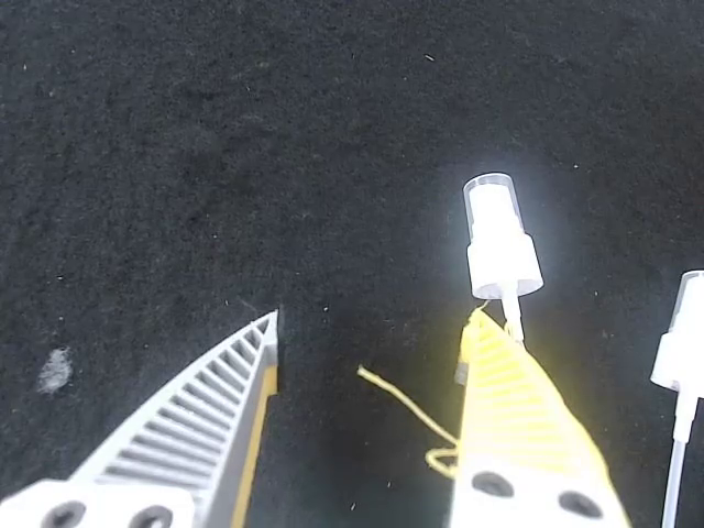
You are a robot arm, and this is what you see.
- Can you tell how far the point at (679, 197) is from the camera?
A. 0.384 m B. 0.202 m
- B. 0.202 m
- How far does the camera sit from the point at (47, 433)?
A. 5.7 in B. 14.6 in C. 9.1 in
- A. 5.7 in
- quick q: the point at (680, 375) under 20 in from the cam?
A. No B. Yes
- B. Yes
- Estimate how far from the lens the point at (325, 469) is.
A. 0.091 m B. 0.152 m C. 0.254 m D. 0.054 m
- B. 0.152 m
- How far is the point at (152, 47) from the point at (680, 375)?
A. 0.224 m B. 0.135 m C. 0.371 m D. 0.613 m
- A. 0.224 m
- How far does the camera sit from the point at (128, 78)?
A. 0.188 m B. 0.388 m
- A. 0.188 m
